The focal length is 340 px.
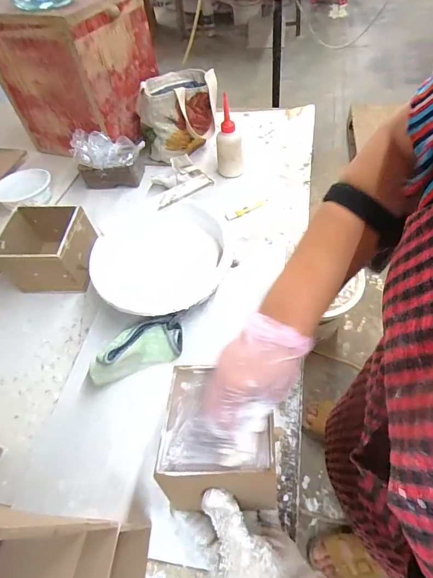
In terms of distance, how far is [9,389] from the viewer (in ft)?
1.80

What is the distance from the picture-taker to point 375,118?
159.2cm

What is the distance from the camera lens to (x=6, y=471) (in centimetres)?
48.8

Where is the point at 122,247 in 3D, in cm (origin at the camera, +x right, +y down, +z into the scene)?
(-14.7, -6.9, 55.4)

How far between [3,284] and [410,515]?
0.67 m

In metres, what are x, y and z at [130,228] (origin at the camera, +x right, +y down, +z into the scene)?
(-0.140, -0.104, 0.574)

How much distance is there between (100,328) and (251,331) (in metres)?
0.34

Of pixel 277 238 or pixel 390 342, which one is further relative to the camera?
pixel 277 238

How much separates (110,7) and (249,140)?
1.292 feet

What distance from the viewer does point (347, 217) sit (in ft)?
0.96

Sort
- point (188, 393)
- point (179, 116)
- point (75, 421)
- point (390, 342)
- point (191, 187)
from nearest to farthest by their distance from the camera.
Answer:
point (390, 342) < point (188, 393) < point (75, 421) < point (191, 187) < point (179, 116)

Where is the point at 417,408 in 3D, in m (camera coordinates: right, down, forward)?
(0.107, 0.062, 0.181)

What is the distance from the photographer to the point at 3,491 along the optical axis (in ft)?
1.56

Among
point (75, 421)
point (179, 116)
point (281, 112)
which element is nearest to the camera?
point (75, 421)

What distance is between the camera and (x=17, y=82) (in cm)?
72.1

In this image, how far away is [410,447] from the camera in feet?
0.60

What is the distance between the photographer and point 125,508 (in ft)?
1.42

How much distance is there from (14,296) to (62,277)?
0.11m

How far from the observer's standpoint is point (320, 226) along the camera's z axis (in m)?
0.30

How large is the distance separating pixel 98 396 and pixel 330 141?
6.430 ft

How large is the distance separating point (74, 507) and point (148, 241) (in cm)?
35.4

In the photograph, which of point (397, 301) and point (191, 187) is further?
point (191, 187)

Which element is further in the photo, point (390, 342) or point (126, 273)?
point (126, 273)
